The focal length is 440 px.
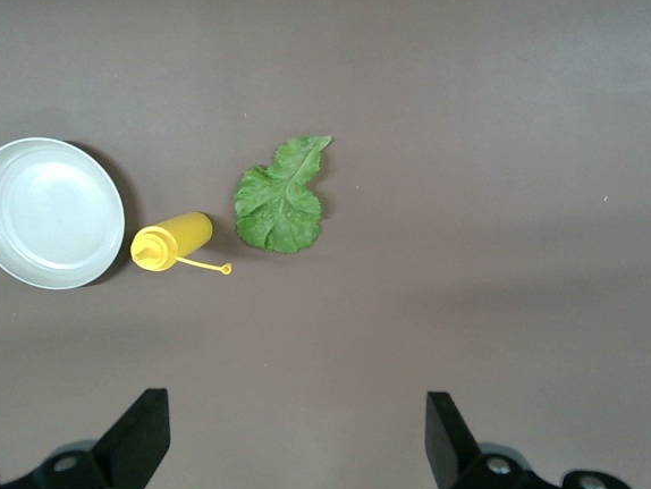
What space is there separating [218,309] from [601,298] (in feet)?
1.741

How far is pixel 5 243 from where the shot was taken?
1.921 feet

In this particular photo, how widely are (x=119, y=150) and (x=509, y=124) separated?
50.5 centimetres

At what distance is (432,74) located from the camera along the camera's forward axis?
54.3 centimetres

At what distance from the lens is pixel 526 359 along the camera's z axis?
2.024ft

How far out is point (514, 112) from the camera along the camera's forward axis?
21.65 inches

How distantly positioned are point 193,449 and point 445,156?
56.0cm

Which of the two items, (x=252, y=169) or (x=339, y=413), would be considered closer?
(x=252, y=169)

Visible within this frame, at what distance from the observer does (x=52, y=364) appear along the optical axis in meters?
0.638

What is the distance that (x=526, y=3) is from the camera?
52.4 cm

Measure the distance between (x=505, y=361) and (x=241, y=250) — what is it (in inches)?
15.85

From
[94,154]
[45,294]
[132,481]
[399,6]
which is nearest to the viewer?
[132,481]

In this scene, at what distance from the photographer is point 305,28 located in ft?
1.759

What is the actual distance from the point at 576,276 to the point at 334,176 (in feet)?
1.171

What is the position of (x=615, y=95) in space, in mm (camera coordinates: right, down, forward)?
(365, -187, 542)

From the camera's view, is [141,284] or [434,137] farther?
[141,284]

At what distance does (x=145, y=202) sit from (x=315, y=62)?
0.942 feet

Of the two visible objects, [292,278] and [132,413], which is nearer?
[132,413]

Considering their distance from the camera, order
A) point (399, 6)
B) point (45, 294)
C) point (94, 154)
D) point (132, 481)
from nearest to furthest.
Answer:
point (132, 481) < point (399, 6) < point (94, 154) < point (45, 294)

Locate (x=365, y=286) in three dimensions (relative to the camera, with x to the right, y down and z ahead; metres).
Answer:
(0.055, 0.057, 0.602)

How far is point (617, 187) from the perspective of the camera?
0.565 meters

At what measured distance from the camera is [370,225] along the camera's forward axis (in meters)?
0.585

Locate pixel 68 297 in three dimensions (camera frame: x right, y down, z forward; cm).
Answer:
(-36.1, 7.5, 61.6)
